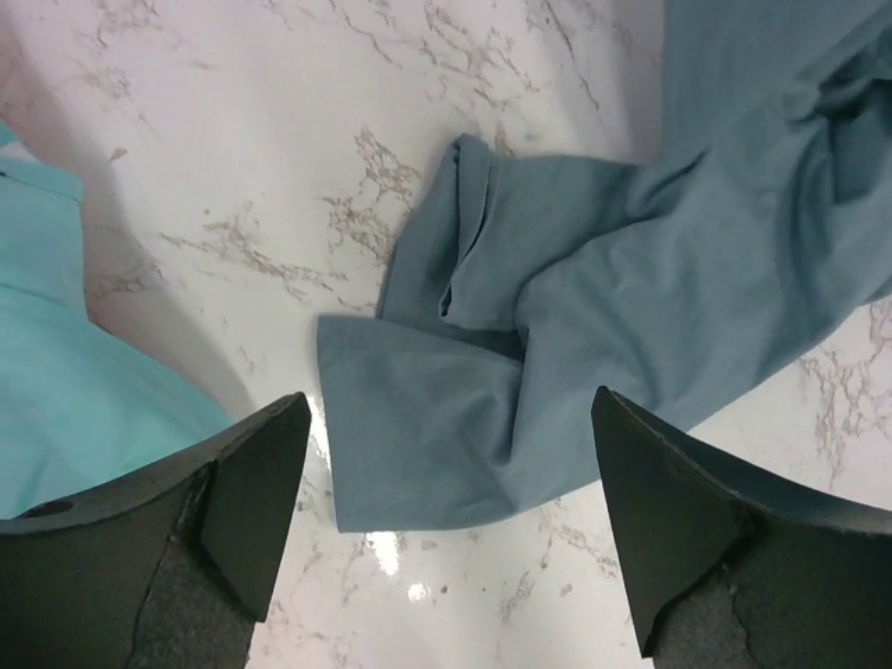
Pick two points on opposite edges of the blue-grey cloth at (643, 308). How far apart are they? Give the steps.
Actual size ≈ 20.5 cm
Opposite edges: (544, 157), (712, 412)
Size in the image = √((712 − 544)² + (412 − 157)²) = 305 px
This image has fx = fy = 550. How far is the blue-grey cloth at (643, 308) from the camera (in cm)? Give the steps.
Distance = focal length × actual size / size in the image = 550 × 20.5 / 305 = 37.0 cm
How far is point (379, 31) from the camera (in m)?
0.352
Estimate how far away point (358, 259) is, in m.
0.355
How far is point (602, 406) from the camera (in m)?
0.144
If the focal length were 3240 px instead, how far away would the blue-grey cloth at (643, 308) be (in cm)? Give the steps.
Distance = focal length × actual size / size in the image = 3240 × 20.5 / 305 = 217.8 cm
